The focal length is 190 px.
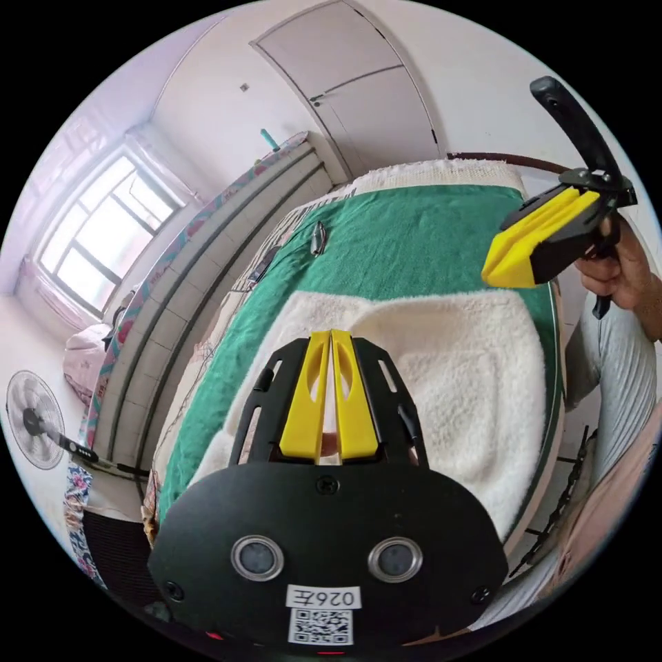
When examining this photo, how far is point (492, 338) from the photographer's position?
20.7 centimetres

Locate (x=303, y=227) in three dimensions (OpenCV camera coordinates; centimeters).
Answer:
(-11.9, -41.8, 66.0)

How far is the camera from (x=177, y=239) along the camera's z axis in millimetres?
903

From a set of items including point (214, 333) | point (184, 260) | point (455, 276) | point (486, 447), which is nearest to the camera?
point (486, 447)

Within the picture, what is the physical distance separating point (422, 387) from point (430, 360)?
0.039m

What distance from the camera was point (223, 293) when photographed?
125.9 centimetres

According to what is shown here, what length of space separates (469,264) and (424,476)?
394mm

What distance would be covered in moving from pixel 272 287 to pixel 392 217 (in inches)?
15.65

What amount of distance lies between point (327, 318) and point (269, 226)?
59.44 inches

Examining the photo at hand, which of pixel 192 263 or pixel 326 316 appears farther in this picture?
pixel 192 263

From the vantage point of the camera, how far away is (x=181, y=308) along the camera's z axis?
1.030 metres

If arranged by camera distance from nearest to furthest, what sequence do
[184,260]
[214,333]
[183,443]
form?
[183,443]
[214,333]
[184,260]

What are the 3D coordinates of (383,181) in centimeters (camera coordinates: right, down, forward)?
(17.9, -56.8, 55.5)

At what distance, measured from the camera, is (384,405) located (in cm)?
7.7

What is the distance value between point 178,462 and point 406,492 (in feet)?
2.273

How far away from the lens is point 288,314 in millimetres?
422

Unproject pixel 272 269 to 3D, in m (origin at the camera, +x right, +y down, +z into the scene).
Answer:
(-0.204, -0.227, 0.600)

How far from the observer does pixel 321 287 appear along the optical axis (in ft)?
1.530

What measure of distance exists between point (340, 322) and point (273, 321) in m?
0.227

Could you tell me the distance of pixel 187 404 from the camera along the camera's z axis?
528 mm

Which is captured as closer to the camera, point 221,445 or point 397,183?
point 221,445

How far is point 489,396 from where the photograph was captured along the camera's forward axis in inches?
7.35

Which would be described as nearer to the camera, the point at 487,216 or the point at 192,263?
the point at 487,216
